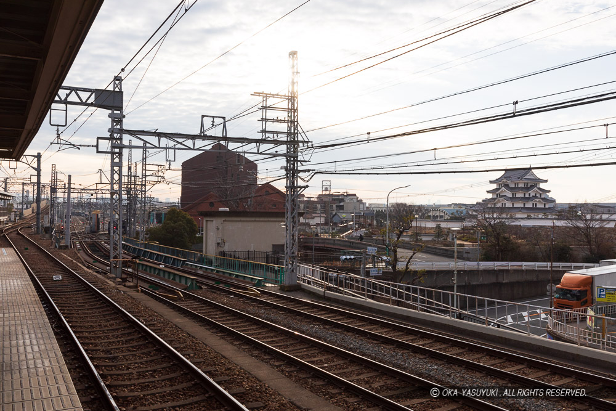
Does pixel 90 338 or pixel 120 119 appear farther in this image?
pixel 120 119

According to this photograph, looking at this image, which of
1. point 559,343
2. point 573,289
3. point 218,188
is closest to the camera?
point 559,343

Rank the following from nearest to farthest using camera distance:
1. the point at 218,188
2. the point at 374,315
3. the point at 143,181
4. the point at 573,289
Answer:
the point at 374,315, the point at 573,289, the point at 143,181, the point at 218,188

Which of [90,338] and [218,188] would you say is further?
[218,188]

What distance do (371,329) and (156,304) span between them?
8282 millimetres

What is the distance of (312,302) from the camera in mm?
16908

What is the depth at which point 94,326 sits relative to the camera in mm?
12157

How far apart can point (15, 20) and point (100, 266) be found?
2878 centimetres

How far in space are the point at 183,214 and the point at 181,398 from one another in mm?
41097

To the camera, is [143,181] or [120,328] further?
[143,181]

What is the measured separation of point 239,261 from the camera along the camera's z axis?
1068 inches

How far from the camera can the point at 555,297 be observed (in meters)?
29.3

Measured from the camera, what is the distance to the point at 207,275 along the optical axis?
25733mm

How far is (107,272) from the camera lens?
87.6 ft

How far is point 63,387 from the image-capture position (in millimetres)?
6878

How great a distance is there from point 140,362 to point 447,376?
6.18 metres

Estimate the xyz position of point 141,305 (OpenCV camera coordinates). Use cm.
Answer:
(-582, 350, 1573)

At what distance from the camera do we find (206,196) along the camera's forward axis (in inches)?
2669

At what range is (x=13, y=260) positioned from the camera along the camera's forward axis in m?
25.9

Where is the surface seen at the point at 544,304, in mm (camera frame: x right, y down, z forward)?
(21302, 8947, 40677)

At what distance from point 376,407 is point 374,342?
4285mm

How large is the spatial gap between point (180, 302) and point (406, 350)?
382 inches

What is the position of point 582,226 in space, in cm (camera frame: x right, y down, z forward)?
(3218, 246, 5295)
